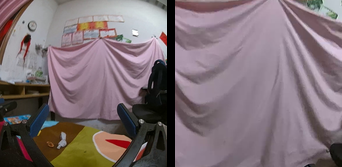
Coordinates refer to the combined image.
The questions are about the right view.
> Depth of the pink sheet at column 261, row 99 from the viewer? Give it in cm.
That's 104.9 cm.
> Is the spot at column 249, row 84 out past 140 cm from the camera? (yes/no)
No
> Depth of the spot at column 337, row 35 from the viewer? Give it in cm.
About 114.5 cm from the camera.
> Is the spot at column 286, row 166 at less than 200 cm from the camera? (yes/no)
Yes
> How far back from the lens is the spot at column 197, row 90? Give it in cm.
It's roughly 96.4 cm from the lens.
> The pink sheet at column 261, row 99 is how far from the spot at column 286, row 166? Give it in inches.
Looks like 17.6 in.
